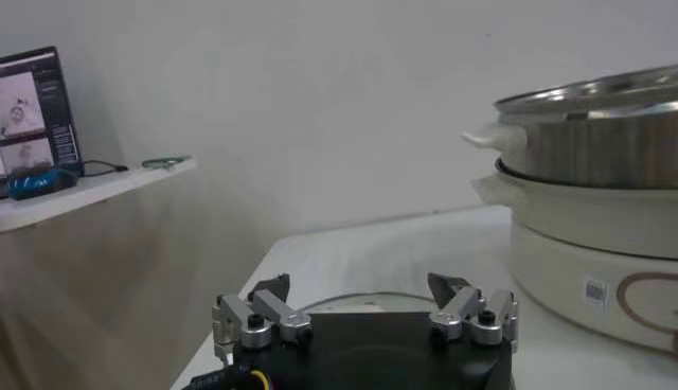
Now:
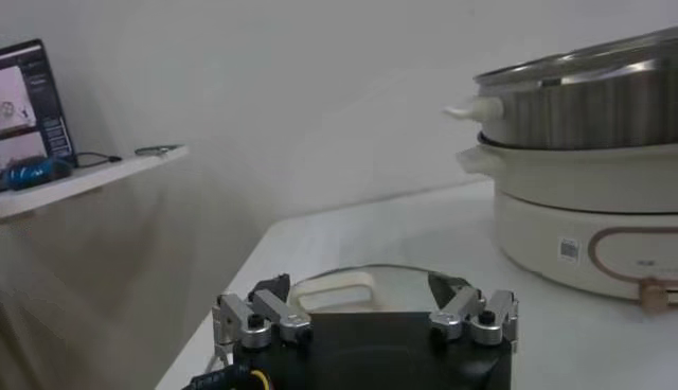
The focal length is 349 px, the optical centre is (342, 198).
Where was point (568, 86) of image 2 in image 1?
[595, 121]
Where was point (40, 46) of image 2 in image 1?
[54, 53]
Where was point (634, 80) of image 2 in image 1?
[670, 119]
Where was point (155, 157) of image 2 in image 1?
[162, 170]
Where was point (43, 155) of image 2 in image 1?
[50, 162]
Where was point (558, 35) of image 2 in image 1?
[577, 61]
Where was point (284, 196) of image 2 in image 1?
[290, 212]
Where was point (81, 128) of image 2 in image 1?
[89, 135]
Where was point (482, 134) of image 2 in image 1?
[501, 162]
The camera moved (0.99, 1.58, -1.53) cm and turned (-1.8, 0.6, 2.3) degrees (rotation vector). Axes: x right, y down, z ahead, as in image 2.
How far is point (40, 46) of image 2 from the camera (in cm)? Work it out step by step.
In image 1: (54, 53)
Lens distortion: small
Without the rotation = (54, 53) rotated by (1.8, -0.6, -2.3) degrees = (38, 51)
Parallax in y = 51 - 46 = 5 px, too small to triangulate
Estimated depth: about 66.7 cm
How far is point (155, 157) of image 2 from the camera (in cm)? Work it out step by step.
In image 1: (162, 170)
Lens distortion: small
Without the rotation = (162, 170) rotated by (1.8, -0.6, -2.3) degrees = (156, 166)
Parallax in y = 166 - 157 = 9 px, too small to triangulate
Estimated depth: about 55.6 cm
